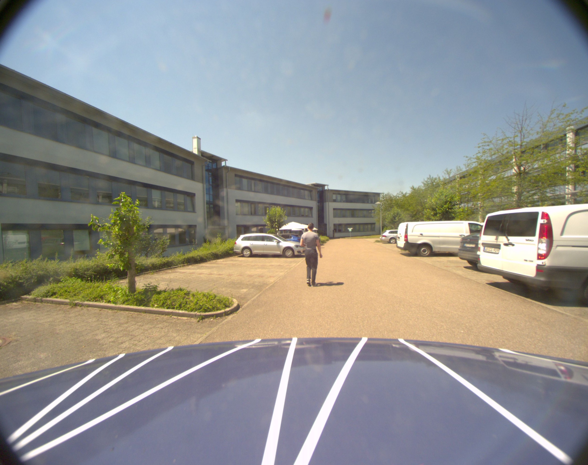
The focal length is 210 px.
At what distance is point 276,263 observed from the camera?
1089cm

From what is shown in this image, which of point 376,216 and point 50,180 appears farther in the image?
point 376,216

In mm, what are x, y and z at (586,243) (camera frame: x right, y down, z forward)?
(5072, 146, 3599)

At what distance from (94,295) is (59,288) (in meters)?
1.18

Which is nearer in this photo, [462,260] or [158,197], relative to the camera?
[462,260]

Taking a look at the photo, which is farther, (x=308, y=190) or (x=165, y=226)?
(x=308, y=190)

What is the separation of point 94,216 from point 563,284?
19.5m

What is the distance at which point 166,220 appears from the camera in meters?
17.6

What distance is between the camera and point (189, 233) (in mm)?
20438

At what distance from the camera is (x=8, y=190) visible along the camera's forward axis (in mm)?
9728

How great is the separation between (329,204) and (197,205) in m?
27.6

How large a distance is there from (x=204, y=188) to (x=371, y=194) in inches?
1491

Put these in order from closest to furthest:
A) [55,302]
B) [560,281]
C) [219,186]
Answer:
[560,281] < [55,302] < [219,186]

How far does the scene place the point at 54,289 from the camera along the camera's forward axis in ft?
17.2

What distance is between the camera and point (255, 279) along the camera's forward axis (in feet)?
24.3

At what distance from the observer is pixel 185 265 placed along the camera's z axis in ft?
32.4

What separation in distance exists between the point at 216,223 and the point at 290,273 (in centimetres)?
1972

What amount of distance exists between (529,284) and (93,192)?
769 inches

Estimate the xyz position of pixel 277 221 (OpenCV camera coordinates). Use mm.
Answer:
(-1253, -977, 14732)

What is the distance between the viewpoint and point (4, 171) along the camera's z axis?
9657 millimetres

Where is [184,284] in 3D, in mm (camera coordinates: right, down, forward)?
(-3621, 1628, 6747)

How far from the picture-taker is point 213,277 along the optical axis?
7.90m

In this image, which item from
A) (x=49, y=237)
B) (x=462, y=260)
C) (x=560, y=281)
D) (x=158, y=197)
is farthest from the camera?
(x=158, y=197)
